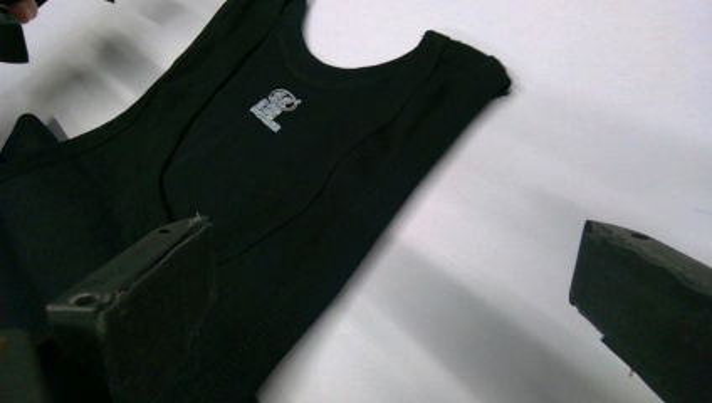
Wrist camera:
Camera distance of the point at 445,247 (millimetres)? I'd estimate 144 millimetres.
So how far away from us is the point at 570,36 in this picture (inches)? Estimated at 6.6 inches.
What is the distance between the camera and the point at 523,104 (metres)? 0.160 metres from the camera.
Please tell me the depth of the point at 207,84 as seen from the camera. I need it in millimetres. 236 millimetres from the camera.
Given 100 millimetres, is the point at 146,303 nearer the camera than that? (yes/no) yes
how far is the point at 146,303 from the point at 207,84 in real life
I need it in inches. Looks like 8.1 inches.
